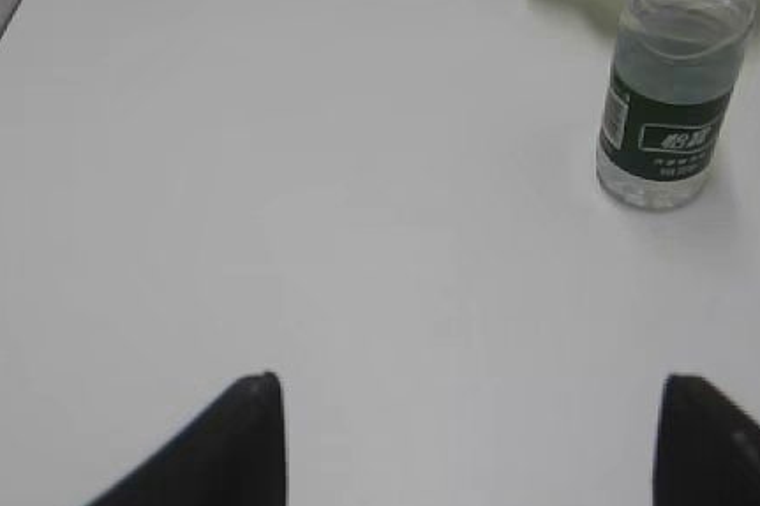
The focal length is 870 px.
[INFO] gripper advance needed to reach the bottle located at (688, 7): 26.9 centimeters
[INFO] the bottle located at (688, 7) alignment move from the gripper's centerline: Right: 9.6 centimeters, up: 2.2 centimeters
